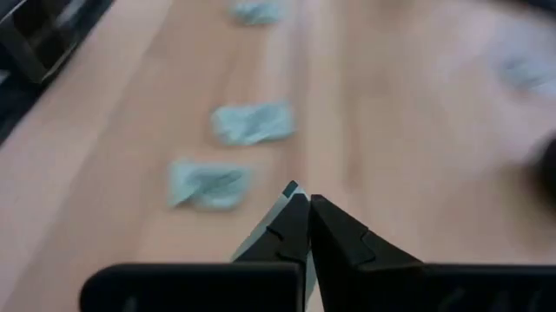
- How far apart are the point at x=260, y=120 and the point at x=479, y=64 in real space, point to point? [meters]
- approx. 0.334 meters
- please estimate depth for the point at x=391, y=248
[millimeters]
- approx. 65 millimeters
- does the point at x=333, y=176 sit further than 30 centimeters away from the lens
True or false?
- false
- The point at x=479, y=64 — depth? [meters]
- approx. 0.372 meters
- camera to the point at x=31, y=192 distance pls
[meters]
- approx. 0.156 meters
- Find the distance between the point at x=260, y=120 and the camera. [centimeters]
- approx. 22.1 centimeters
